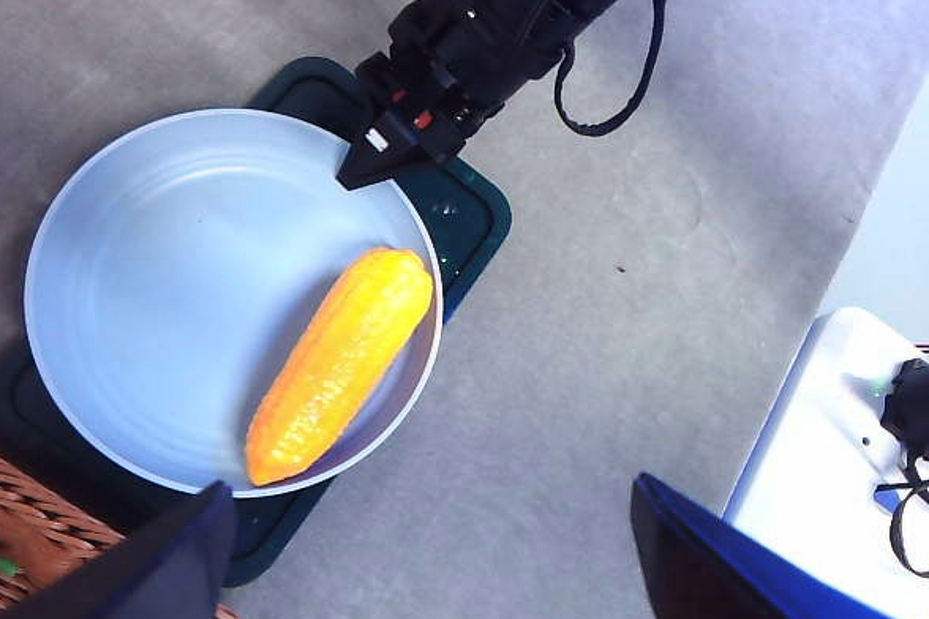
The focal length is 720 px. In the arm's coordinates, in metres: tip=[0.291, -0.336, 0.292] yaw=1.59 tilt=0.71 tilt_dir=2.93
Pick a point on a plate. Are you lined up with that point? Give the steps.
Plate: pixel (173, 291)
Going straight down, the gripper lands at: (340, 546)
Offset right in the picture ≈ -0.094 m
Offset up in the picture ≈ 0.129 m
Picture right, in the arm's axes = (cos(yaw), sin(yaw)) = (cos(1.59), sin(1.59)) = (-0.019, 1.000)
Picture up, in the arm's axes = (-sin(yaw), cos(yaw)) = (-1.000, -0.019)
Move = offset right × picture right + offset up × picture up = -0.094 × (-0.019, 1.000) + 0.129 × (-1.000, -0.019) = (-0.127, -0.096) m
Target = tip + move = (0.291, -0.336) + (-0.127, -0.096) = (0.164, -0.432) m
Length of the move = √((-0.127)² + (-0.096)²) = 0.159 m
Lined up (within 0.02 m)? 0.159 ≥ 0.02, so no
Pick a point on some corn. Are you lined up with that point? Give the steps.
Corn: pixel (342, 365)
Going straight down, the gripper lands at: (340, 546)
Offset right in the picture ≈ -0.005 m
Offset up in the picture ≈ 0.082 m
Picture right, in the arm's axes = (cos(yaw), sin(yaw)) = (cos(1.59), sin(1.59)) = (-0.019, 1.000)
Picture up, in the arm's axes = (-sin(yaw), cos(yaw)) = (-1.000, -0.019)
Move = offset right × picture right + offset up × picture up = -0.005 × (-0.019, 1.000) + 0.082 × (-1.000, -0.019) = (-0.082, -0.007) m
Target = tip + move = (0.291, -0.336) + (-0.082, -0.007) = (0.209, -0.343) m
Length of the move = √((-0.082)² + (-0.007)²) = 0.082 m
Lined up (within 0.02 m)? 0.082 ≥ 0.02, so no
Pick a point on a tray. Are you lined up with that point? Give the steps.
Tray: pixel (463, 215)
Going straight down, the gripper lands at: (340, 546)
Offset right in the picture ≈ 0.066 m
Offset up in the picture ≈ 0.191 m
Picture right, in the arm's axes = (cos(yaw), sin(yaw)) = (cos(1.59), sin(1.59)) = (-0.019, 1.000)
Picture up, in the arm's axes = (-sin(yaw), cos(yaw)) = (-1.000, -0.019)
Move = offset right × picture right + offset up × picture up = 0.066 × (-0.019, 1.000) + 0.191 × (-1.000, -0.019) = (-0.192, 0.062) m
Target = tip + move = (0.291, -0.336) + (-0.192, 0.062) = (0.099, -0.274) m
Length of the move = √((-0.192)² + 0.062²) = 0.202 m
Lined up (within 0.02 m)? 0.202 ≥ 0.02, so no
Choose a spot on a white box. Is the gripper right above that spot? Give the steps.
White box: pixel (850, 468)
Going straight down, the gripper lands at: (340, 546)
Offset right in the picture ≈ 0.318 m
Offset up in the picture ≈ 0.049 m
Picture right, in the arm's axes = (cos(yaw), sin(yaw)) = (cos(1.59), sin(1.59)) = (-0.019, 1.000)
Picture up, in the arm's axes = (-sin(yaw), cos(yaw)) = (-1.000, -0.019)
Move = offset right × picture right + offset up × picture up = 0.318 × (-0.019, 1.000) + 0.049 × (-1.000, -0.019) = (-0.055, 0.317) m
Target = tip + move = (0.291, -0.336) + (-0.055, 0.317) = (0.236, -0.019) m
Length of the move = √((-0.055)² + 0.317²) = 0.322 m
Lined up (within 0.02 m)? 0.322 ≥ 0.02, so no
